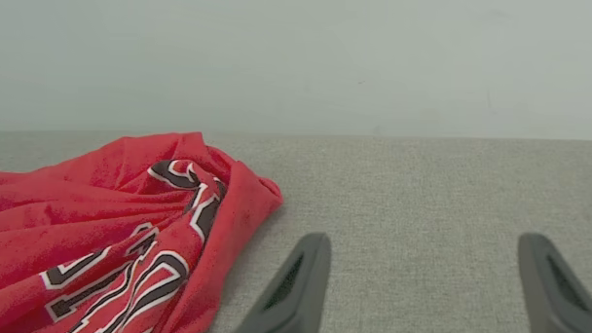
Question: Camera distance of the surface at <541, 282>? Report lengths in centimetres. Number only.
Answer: 8.0

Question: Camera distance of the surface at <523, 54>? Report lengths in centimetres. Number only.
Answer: 54.4

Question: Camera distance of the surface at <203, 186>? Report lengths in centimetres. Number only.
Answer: 30.3

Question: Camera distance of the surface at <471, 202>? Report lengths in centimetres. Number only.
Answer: 32.5

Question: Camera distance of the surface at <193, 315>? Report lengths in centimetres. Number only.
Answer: 24.7

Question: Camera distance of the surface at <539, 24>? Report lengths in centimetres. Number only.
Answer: 52.4

